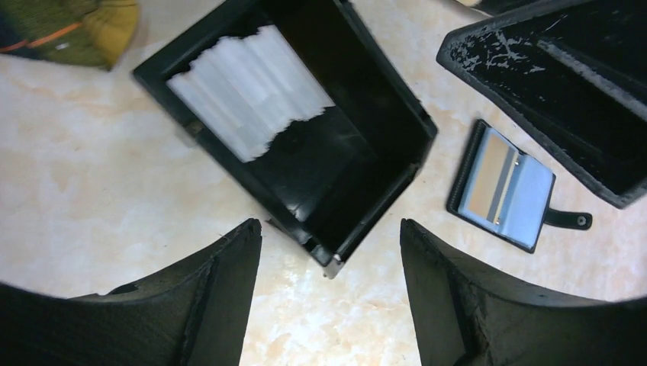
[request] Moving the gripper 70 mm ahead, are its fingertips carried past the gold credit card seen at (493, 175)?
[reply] no
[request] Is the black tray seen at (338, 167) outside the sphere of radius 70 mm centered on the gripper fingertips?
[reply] yes
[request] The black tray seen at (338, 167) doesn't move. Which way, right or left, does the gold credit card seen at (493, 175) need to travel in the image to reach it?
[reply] left
